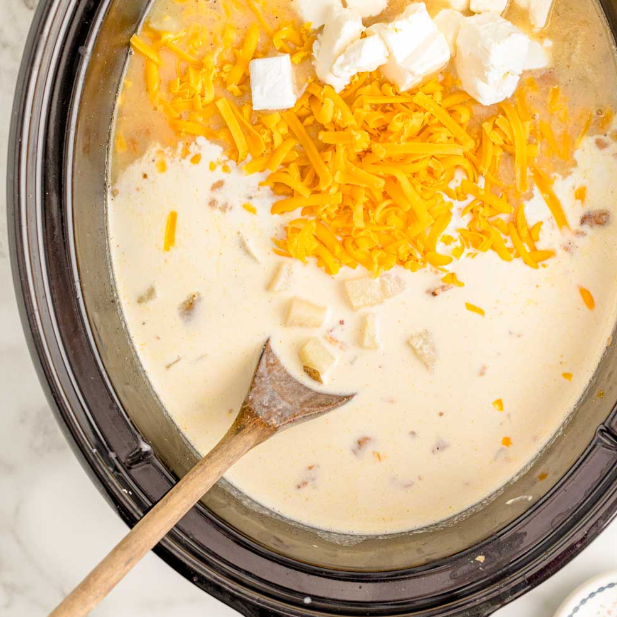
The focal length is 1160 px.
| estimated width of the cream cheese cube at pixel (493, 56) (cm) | 3.4 |
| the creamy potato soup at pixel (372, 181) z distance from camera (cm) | 43.1 |
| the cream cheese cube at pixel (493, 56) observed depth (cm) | 43.1 |
